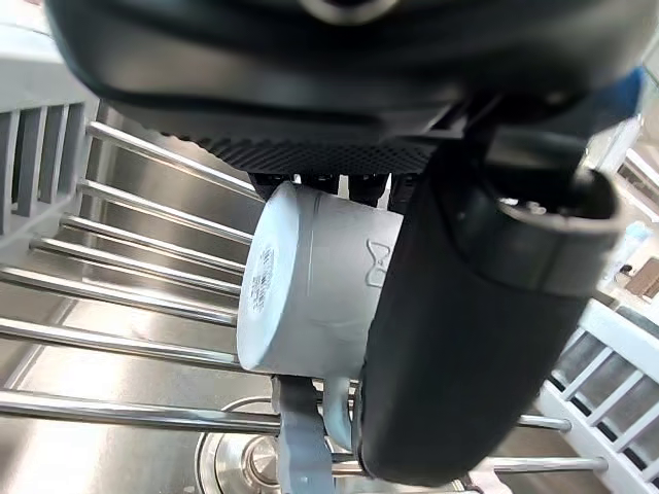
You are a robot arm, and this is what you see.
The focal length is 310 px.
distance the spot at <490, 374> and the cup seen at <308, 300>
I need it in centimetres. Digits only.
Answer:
4.7
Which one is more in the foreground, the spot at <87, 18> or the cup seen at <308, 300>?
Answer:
spot at <87, 18>
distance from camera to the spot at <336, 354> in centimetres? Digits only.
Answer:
8.9
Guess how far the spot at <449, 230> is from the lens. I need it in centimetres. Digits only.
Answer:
5.0
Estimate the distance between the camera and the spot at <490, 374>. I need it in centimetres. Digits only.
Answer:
5.5
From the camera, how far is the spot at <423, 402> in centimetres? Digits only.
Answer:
6.1
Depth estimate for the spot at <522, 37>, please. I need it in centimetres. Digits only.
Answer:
3.7
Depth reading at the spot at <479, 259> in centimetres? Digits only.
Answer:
4.8
